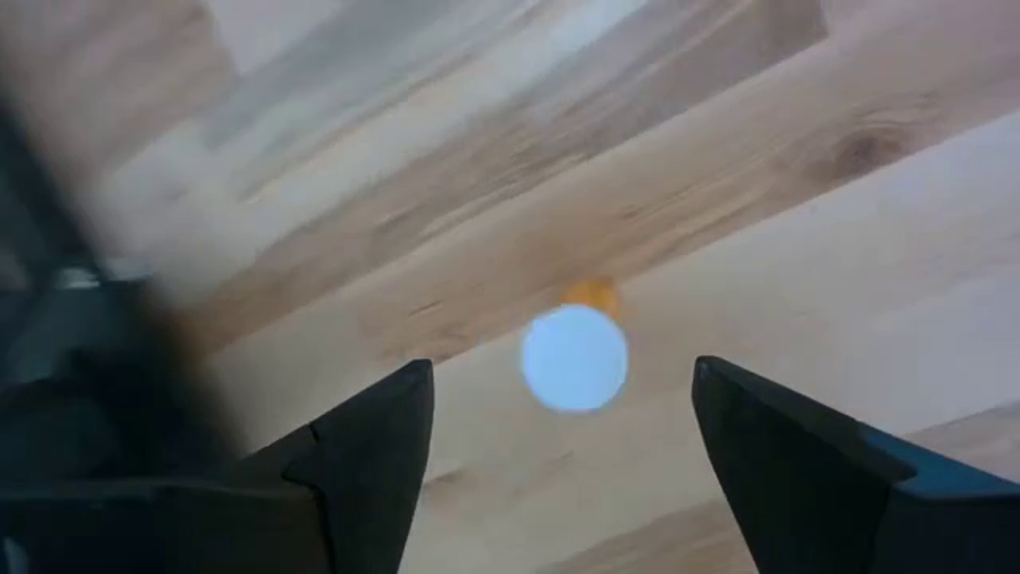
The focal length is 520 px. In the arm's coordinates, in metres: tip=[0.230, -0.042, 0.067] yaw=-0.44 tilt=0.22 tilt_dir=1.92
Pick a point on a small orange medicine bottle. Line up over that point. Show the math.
Small orange medicine bottle: pixel (574, 359)
Spot straight below the gripper: (568, 355)
Offset right in the picture: about 0.002 m
Offset up in the picture: about -0.001 m
Picture right, in the arm's axes = (cos(yaw), sin(yaw)) = (cos(-0.44), sin(-0.44)) = (0.905, -0.426)
Picture up, in the arm's axes = (-sin(yaw), cos(yaw)) = (0.426, 0.905)
Move = offset right * picture right + offset up * picture up = 0.002 * (0.905, -0.426) + (-0.001) * (0.426, 0.905) = (0.001, -0.002) m
New position = tip + move = (0.230, -0.042) + (0.001, -0.002) = (0.231, -0.044) m
Distance to move = sqrt(0.001^2 + (-0.002)^2) = 0.002 m
Lined up already (within 0.02 m)? 0.002 < 0.02, so yes
